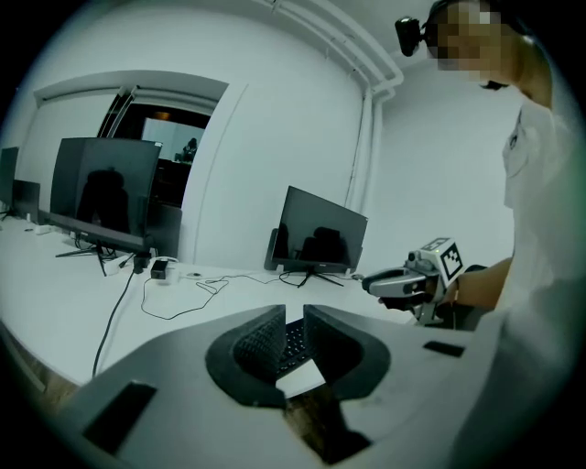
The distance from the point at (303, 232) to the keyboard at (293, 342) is 49.1cm.
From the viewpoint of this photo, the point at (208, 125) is 53.9cm away.
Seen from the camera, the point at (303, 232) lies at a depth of 69.2cm.
